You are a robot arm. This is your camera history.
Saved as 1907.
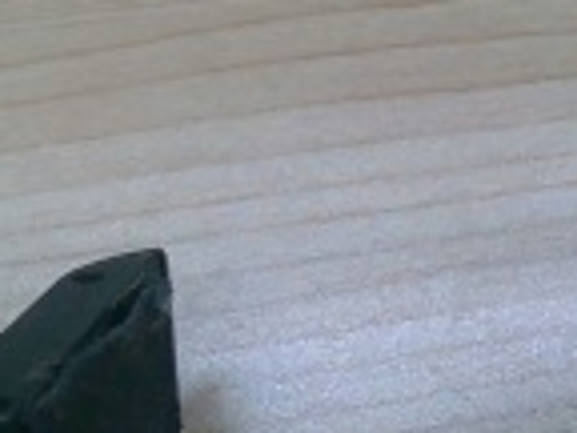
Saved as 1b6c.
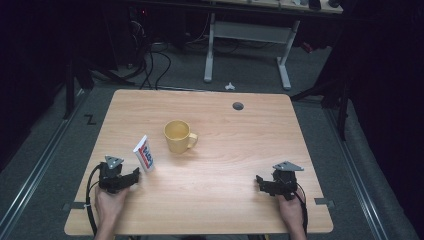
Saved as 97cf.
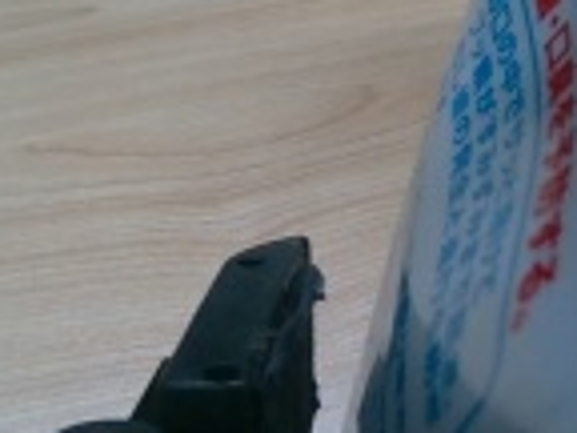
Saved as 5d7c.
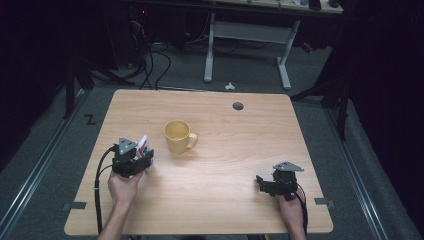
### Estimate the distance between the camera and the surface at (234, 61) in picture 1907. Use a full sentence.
The range from the camera to the surface at (234, 61) in picture 1907 is 13.5 centimeters.

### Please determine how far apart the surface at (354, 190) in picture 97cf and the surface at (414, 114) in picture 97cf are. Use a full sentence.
The surface at (354, 190) in picture 97cf and the surface at (414, 114) in picture 97cf sit about 3.5 centimeters from each other.

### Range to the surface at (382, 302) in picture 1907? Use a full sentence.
The depth of the surface at (382, 302) in picture 1907 is 11.1 centimeters.

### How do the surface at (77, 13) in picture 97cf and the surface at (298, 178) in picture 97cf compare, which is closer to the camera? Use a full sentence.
Of the surface at (298, 178) in picture 97cf and the surface at (77, 13) in picture 97cf, the one nearer the lens is the surface at (298, 178) in picture 97cf.

